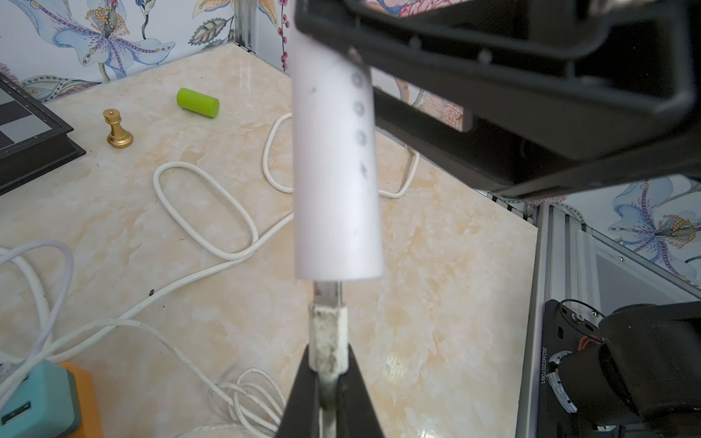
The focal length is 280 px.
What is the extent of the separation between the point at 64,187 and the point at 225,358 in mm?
273

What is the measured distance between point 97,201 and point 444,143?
39.3 centimetres

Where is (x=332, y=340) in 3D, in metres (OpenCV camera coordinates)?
(-0.005, 0.030, 0.077)

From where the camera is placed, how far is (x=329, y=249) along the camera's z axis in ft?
0.210

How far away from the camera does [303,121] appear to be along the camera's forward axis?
0.216 feet

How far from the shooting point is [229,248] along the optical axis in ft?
1.060

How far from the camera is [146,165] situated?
35.2 centimetres

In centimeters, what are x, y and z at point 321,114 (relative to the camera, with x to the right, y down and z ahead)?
(-0.7, -2.3, 6.4)

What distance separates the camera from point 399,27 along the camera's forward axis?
60mm

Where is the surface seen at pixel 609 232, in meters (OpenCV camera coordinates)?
(0.459, 0.020, 0.539)

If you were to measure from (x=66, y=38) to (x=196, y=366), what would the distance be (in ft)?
1.585

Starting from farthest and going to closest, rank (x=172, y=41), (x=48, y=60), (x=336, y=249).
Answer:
(x=172, y=41), (x=48, y=60), (x=336, y=249)

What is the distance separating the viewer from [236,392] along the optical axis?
24.9cm

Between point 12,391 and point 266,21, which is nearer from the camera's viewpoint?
point 12,391

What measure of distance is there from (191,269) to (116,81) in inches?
14.16

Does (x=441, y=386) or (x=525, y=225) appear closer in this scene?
(x=441, y=386)

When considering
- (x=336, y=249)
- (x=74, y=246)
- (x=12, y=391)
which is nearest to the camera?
(x=336, y=249)

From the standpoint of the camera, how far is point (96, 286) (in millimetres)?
261

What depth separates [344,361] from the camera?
8.0 centimetres

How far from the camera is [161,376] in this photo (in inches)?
9.47

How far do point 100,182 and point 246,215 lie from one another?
183 mm

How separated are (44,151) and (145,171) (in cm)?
10.3

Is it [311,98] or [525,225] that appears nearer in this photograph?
[311,98]
